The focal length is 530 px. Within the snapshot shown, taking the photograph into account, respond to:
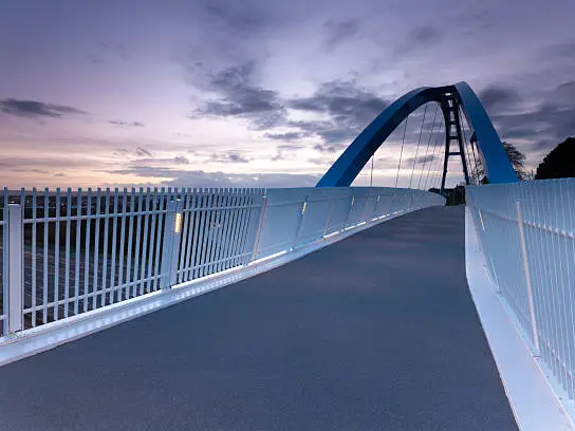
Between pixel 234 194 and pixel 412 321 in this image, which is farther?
pixel 234 194

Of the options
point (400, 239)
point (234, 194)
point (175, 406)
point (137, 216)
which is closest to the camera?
point (175, 406)

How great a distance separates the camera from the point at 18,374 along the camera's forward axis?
4.29 metres

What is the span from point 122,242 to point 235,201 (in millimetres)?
3372

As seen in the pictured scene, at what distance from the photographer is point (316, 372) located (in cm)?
437

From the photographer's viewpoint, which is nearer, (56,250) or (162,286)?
(56,250)

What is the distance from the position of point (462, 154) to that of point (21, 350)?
223 feet

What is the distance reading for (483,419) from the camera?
11.5 feet

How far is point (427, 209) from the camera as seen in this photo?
4447 cm

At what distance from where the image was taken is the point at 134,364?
449 centimetres

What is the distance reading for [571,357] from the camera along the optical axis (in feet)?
11.6

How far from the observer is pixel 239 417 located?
137 inches

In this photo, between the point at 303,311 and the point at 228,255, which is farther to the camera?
the point at 228,255

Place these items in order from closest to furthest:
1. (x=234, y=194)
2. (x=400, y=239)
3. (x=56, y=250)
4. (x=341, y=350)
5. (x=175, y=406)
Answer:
(x=175, y=406)
(x=341, y=350)
(x=56, y=250)
(x=234, y=194)
(x=400, y=239)

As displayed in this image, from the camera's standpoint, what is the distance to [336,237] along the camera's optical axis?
1728cm

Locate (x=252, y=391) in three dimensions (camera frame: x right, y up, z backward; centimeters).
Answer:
(-26, -131, -394)

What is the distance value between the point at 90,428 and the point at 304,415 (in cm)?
136

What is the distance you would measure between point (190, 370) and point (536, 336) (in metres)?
3.19

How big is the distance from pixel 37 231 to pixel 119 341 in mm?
1683

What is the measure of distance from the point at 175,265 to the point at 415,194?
126 ft

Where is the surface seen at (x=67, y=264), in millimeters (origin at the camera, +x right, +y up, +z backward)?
(-2544, -568, -6144)

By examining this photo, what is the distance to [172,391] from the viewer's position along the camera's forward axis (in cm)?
391

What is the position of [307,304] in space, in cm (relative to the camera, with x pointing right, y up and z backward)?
(26, -121, -710)
